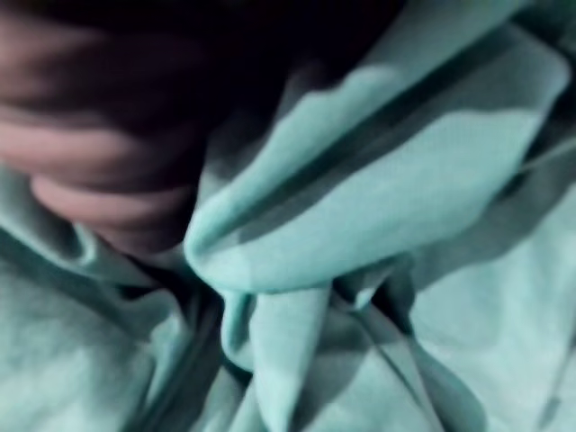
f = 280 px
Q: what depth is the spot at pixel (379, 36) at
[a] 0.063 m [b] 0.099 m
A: a
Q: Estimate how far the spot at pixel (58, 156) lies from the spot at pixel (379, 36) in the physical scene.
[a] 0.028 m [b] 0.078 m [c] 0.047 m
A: b
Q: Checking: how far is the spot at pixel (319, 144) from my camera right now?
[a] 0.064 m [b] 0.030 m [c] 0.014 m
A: a
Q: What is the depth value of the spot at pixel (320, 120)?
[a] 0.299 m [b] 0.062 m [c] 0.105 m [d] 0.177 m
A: b
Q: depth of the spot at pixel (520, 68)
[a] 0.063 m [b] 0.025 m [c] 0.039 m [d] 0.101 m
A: a
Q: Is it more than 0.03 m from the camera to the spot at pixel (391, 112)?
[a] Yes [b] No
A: a
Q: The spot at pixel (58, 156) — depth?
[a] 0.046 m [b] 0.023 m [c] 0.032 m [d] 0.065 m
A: d
